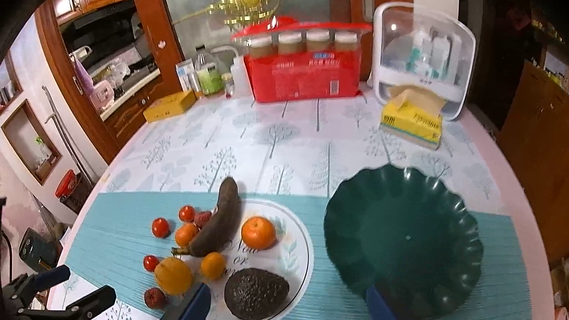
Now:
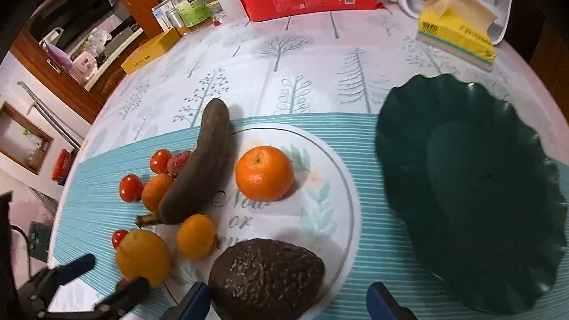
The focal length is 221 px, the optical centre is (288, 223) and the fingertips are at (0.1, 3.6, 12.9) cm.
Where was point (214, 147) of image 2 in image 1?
[227, 211]
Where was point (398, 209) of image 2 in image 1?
[332, 256]
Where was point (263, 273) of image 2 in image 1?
[258, 283]
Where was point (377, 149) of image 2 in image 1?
[325, 221]
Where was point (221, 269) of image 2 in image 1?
[232, 282]
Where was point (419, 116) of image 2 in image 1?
[360, 197]
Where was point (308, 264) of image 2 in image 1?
[279, 281]
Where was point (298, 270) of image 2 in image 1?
[274, 283]
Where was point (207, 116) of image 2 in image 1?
[224, 190]
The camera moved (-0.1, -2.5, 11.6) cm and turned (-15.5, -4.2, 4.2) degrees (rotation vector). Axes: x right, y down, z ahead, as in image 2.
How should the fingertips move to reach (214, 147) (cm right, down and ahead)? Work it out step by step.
Same point in image 1: (227, 211)
Lens distortion: too large to triangulate
Estimated depth: about 17.9 cm
Right of the camera: about -6.6 cm
Down from the camera: about -6.8 cm
Offset = (right, down, depth) - fingertips = (-6.6, -6.8, 17.9) - (0.1, 3.6, 12.9) = (-6.7, -10.4, 5.0) cm
Would closing now pinch that exact spot? no
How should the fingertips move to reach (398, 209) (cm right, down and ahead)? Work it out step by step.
Same point in image 1: (332, 256)
Lens distortion: too large to triangulate
Estimated depth: about 13.1 cm
Right of the camera: about 7.2 cm
Down from the camera: about -0.9 cm
Offset = (right, down, depth) - fingertips = (7.2, -0.9, 13.1) - (0.1, 3.6, 12.9) = (7.1, -4.5, 0.2) cm
Would closing now pinch that exact spot? no
